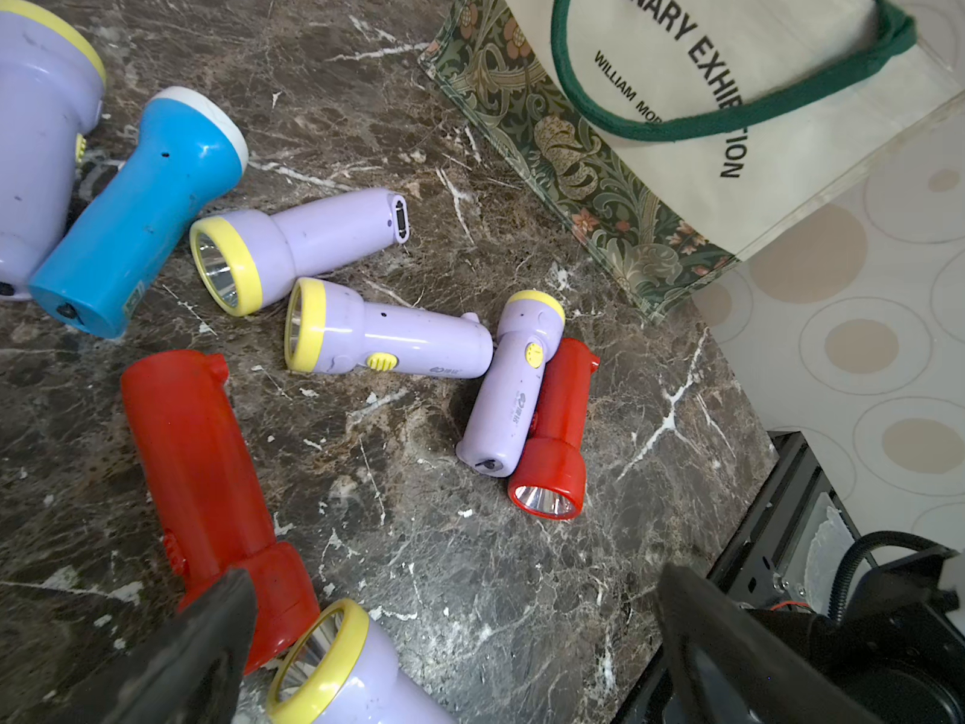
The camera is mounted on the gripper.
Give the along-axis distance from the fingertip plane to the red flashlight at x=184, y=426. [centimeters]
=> 7.1 cm
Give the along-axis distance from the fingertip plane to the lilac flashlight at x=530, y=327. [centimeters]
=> 18.9 cm
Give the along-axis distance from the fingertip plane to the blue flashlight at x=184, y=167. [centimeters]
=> 14.9 cm
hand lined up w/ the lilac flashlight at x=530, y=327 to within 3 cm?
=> nope
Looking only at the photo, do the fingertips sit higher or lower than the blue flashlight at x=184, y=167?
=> lower
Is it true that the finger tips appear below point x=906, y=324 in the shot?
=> yep
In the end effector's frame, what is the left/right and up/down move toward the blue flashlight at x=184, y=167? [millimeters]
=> left: 129 mm and up: 78 mm
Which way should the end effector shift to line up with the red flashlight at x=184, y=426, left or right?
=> left
